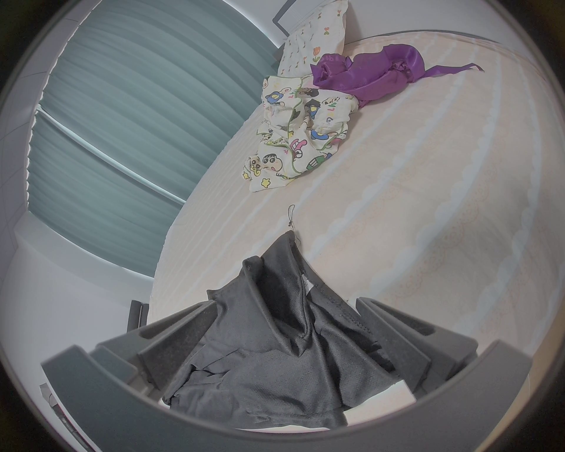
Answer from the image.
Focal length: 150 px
Any idea how far pixel <331, 167> is from pixel <380, 112> in centimeters? 13.9 cm
I'm wondering how far pixel <306, 111> is from pixel <317, 115>. (Unit: centimeters) 2.8 cm
distance camera pixel <331, 167>
(Unit: centimeters) 21.5 cm
So is pixel <234, 296> further from the camera than 40 cm, would you say? True or false? False
Seen from the camera, which is farther off, pixel <306, 111> or pixel <359, 246>? Pixel <306, 111>
Which one is deeper in the image, pixel <186, 166> or pixel <317, 115>? Pixel <186, 166>
how far is pixel <359, 246> from pixel <186, 166> in real life
(Unit: centimeters) 166.7 cm
